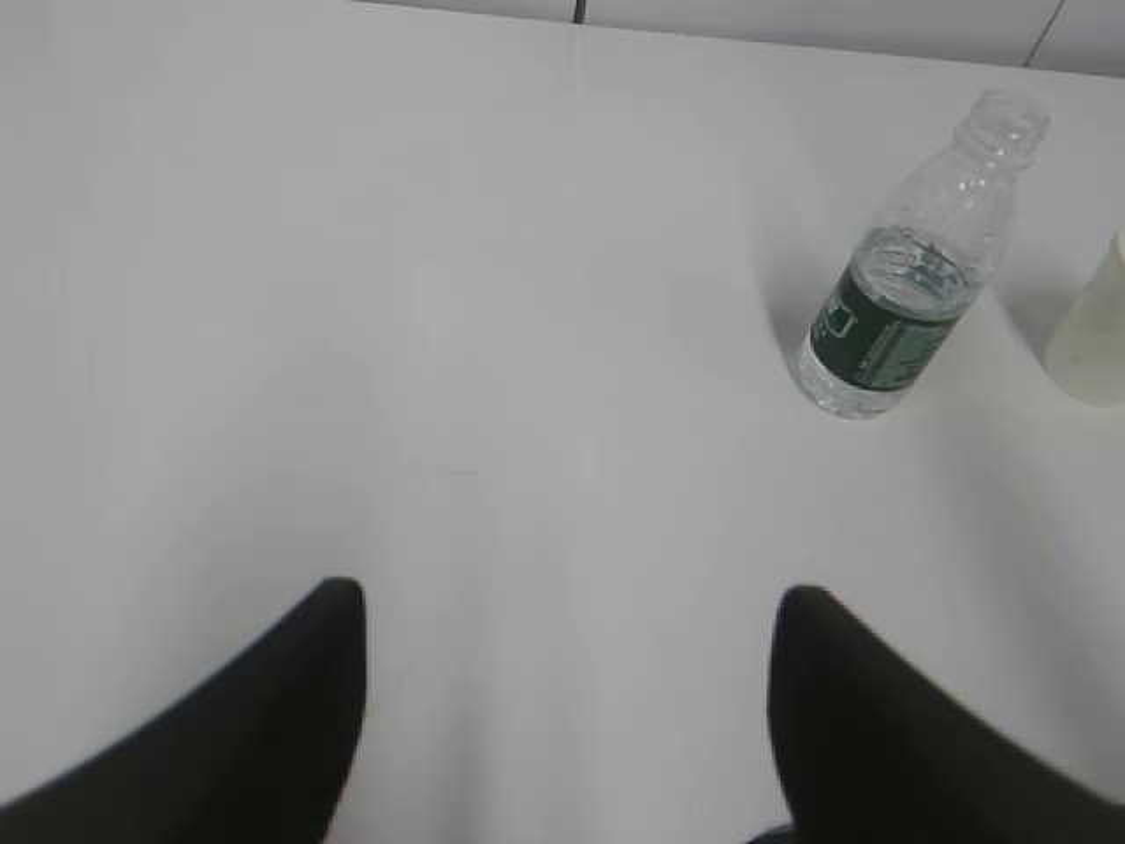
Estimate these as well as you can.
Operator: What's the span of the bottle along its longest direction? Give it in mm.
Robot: I'd guess 162 millimeters.
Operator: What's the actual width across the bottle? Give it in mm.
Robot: Around 52 millimeters across.
